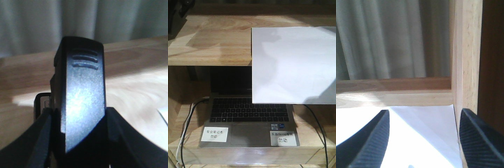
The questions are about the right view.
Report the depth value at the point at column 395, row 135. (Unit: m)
0.315 meters

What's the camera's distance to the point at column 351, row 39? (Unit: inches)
23.8 inches

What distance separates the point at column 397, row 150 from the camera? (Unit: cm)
29.0 centimeters

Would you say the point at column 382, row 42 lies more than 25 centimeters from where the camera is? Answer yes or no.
yes

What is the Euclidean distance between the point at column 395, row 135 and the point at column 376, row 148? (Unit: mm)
234 millimeters

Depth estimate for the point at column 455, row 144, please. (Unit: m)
0.280 meters

